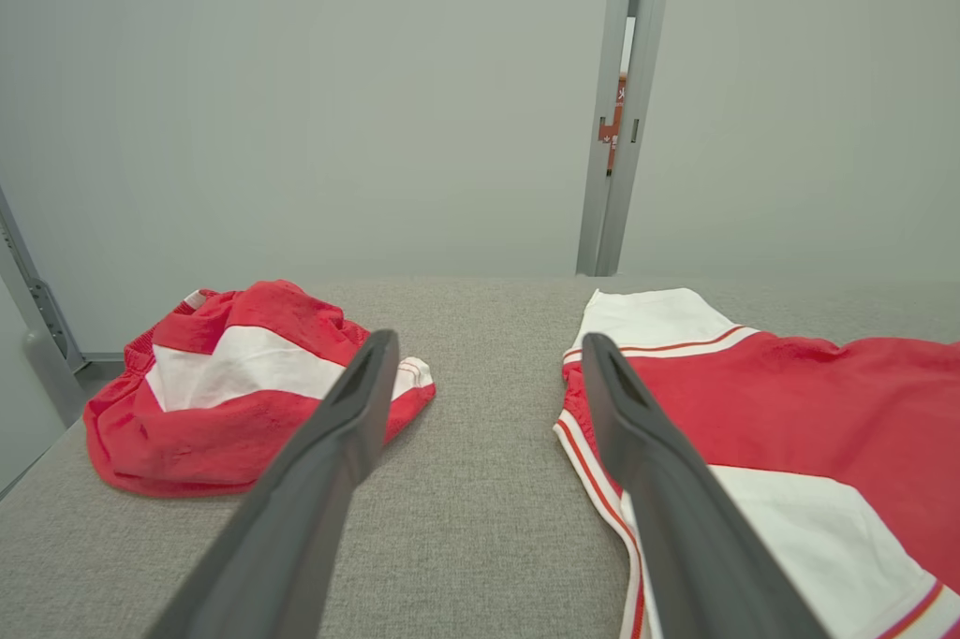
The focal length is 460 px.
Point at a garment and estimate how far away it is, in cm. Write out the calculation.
Position in the image: (236, 363)
Opposite edges: (130, 490), (294, 285)
Apparent span = √((294 - 130)² + (490 - 285)²) = 263 px
Physical span ≈ 14.5 cm
Depth = focal length × physical span / apparent span = 460 × 14.5 / 263 = 25.4 cm
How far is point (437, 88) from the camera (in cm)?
66.7
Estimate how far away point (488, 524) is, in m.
0.230
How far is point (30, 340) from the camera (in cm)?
60.1
